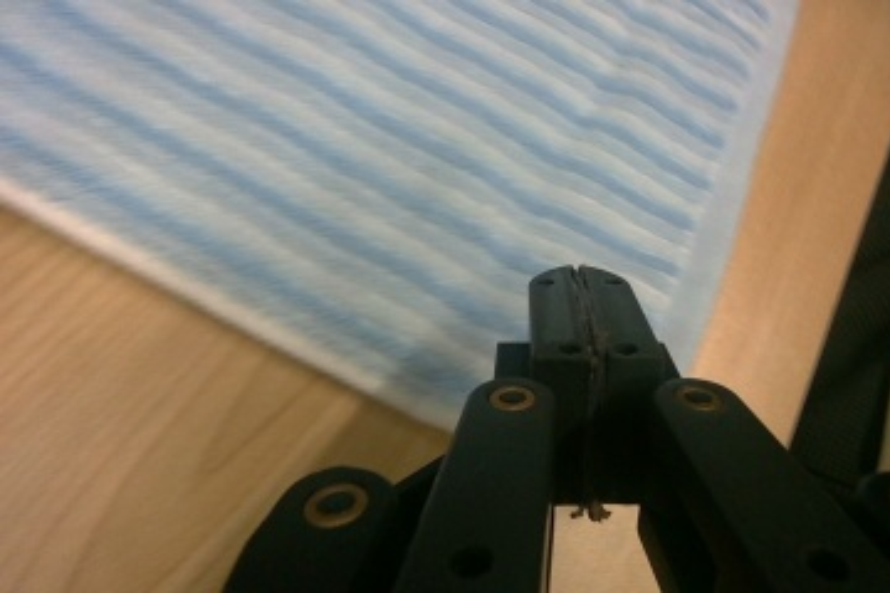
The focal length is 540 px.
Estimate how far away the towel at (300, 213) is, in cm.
15.5
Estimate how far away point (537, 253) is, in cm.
16.1
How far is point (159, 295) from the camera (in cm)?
13.3
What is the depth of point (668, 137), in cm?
18.8
